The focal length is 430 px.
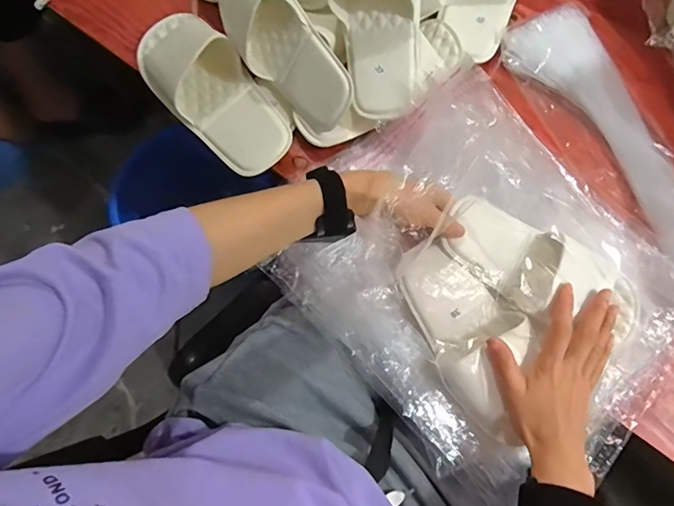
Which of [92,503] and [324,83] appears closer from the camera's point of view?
[92,503]

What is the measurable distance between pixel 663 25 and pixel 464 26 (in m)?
0.263

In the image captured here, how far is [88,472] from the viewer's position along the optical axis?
0.264 meters

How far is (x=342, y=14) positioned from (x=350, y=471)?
484 millimetres

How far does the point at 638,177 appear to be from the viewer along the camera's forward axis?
1.619 ft

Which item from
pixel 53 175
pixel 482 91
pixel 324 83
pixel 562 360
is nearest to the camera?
pixel 562 360

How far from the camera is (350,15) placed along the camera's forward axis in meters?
0.508

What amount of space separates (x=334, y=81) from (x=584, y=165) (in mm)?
326

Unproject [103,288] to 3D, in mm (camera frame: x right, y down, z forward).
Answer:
(-146, 22, 297)

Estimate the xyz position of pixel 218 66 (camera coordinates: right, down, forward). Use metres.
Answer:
(-0.149, -0.242, 0.585)

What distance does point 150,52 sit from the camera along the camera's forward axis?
23.22 inches

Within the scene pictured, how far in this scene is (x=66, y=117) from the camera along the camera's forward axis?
1141 millimetres

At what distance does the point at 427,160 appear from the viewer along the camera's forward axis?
1.633ft

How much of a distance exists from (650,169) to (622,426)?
0.306 metres

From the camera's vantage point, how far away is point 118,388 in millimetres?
1034

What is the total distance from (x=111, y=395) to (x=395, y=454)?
2.671ft

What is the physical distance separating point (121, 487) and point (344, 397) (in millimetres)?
228

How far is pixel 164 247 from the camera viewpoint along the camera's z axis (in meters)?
0.315

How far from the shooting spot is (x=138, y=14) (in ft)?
2.366

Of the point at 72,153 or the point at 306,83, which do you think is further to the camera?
the point at 72,153

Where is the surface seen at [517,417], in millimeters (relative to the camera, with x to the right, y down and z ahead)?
(173, 156, 392)

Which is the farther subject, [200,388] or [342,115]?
[342,115]

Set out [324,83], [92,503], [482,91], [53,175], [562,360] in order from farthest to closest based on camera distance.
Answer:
1. [53,175]
2. [324,83]
3. [482,91]
4. [562,360]
5. [92,503]
